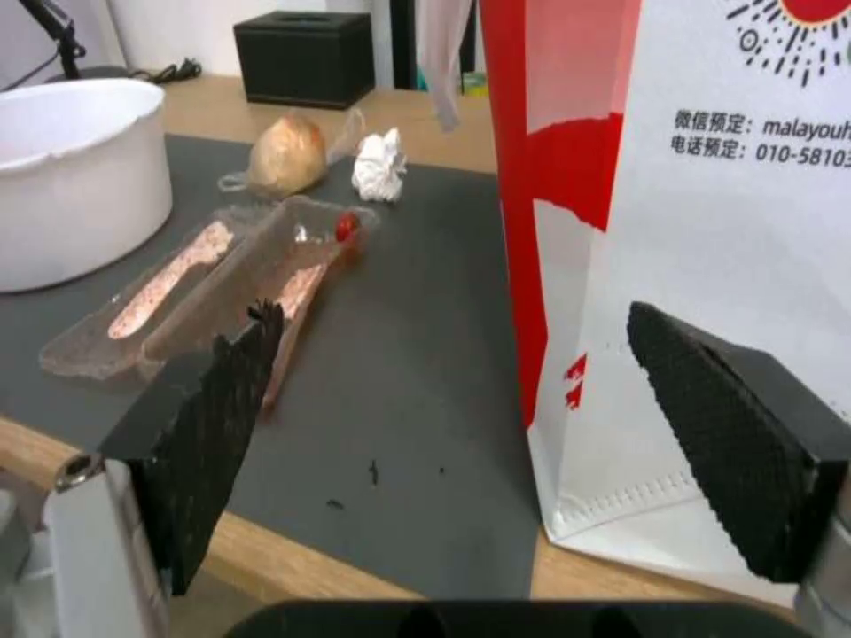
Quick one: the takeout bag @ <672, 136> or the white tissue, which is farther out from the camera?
the white tissue
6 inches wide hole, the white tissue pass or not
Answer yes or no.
yes
